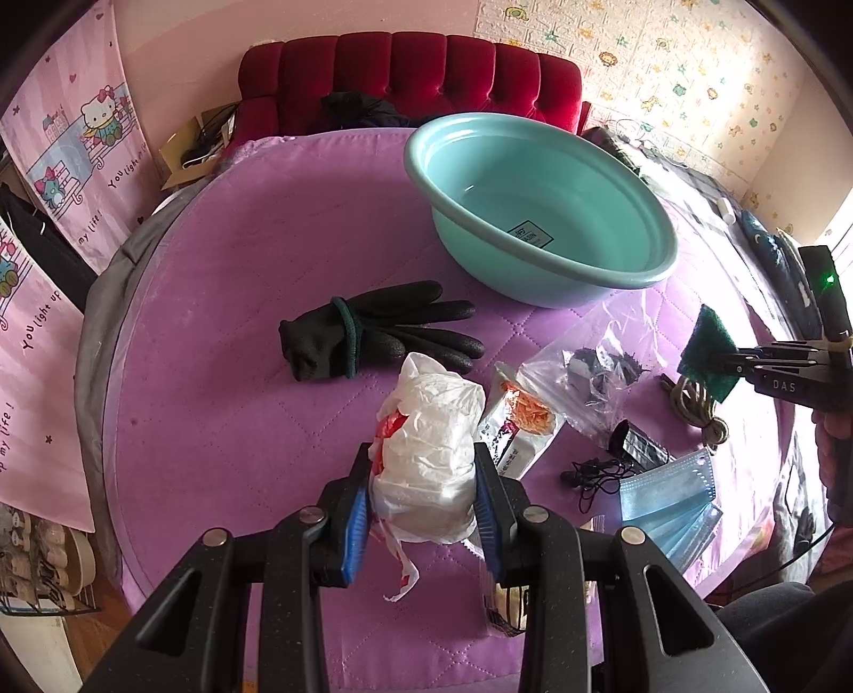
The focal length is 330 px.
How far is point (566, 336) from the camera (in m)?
0.240
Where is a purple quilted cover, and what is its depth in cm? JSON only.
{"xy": [214, 438], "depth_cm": 21.1}
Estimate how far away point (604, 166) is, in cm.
28.8
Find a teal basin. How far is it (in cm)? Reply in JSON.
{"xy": [537, 212], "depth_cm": 34.6}
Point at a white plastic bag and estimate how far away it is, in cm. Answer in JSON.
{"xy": [421, 451], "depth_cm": 9.4}
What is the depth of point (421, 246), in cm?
30.8
